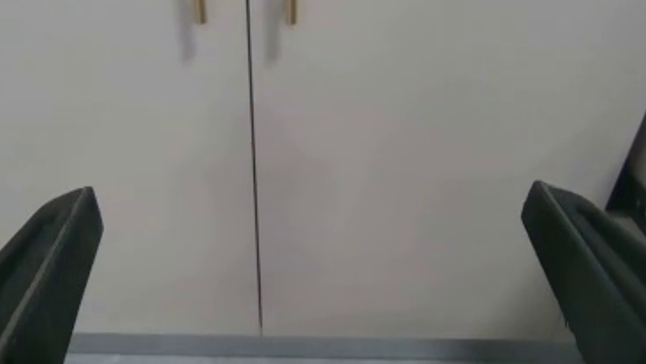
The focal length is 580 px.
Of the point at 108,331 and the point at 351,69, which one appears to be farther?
the point at 108,331

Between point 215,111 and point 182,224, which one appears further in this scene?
point 182,224

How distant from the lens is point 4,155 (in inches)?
23.98

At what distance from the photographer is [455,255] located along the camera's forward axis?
721 millimetres

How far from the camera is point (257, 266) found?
0.717 meters

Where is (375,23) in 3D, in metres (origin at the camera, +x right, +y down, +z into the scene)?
(0.047, -0.147, 0.556)

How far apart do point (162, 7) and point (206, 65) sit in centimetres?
6.8

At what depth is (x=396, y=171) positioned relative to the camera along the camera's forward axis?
64.8cm

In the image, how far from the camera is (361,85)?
1.933 ft

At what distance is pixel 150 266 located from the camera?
2.320ft

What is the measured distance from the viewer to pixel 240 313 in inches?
30.07

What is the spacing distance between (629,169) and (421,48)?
0.970 feet

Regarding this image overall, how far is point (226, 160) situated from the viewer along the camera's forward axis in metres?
0.629

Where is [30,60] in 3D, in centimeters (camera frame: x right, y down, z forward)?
(-29.2, -12.1, 55.5)

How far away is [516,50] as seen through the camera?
1.899 feet

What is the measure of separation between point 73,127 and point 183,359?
0.441 metres

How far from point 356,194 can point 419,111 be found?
11.9 centimetres

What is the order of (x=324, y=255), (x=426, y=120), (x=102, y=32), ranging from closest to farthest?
(x=102, y=32) → (x=426, y=120) → (x=324, y=255)

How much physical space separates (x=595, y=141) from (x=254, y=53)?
37.4 cm

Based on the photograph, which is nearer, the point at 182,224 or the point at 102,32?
the point at 102,32

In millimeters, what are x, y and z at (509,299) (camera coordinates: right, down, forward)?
(243, 157, 767)

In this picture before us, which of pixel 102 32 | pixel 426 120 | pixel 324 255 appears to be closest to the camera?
pixel 102 32

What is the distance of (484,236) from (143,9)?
459 mm
